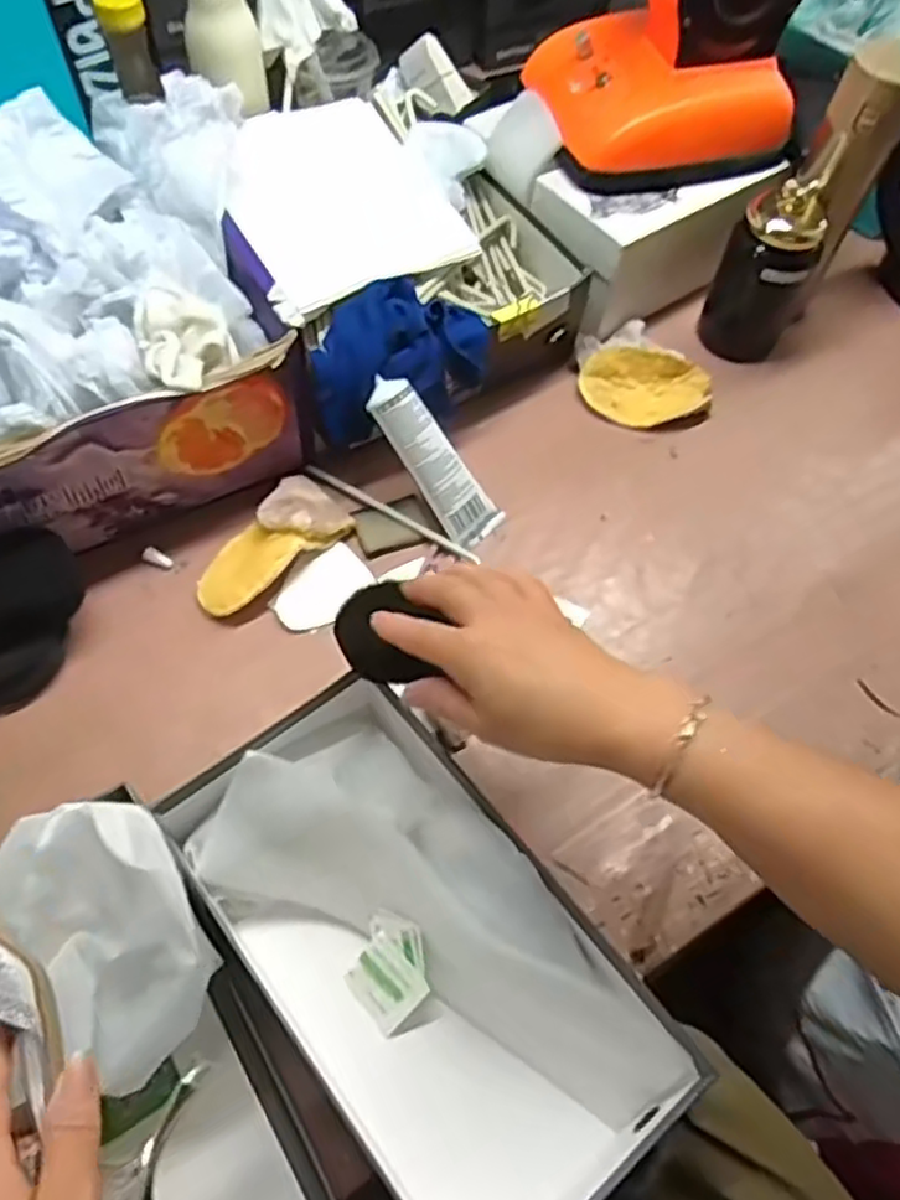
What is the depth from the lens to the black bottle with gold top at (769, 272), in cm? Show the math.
Edges: (800, 188), (726, 361)
True size across the view ≈ 16.9 cm
Apparent size = √((800 − 726)² + (361 − 188)²) = 188 px
Focal length ≈ 840 px
Depth = focal length × true size / apparent size = 840 × 16.9 / 188 = 75.5 cm
